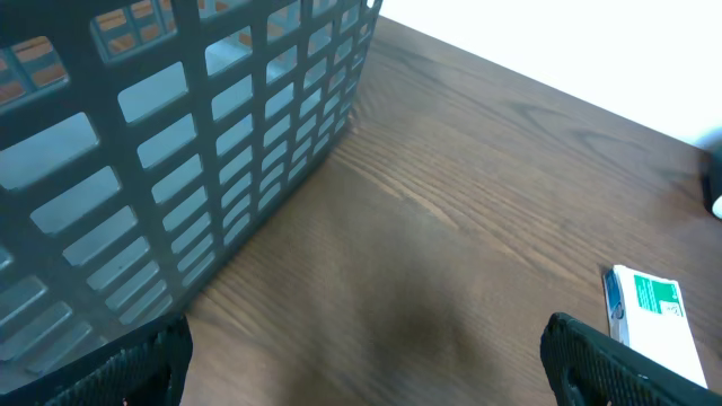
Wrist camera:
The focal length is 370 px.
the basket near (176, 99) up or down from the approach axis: Up.
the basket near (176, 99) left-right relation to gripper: Left.
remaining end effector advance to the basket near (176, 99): 6cm.
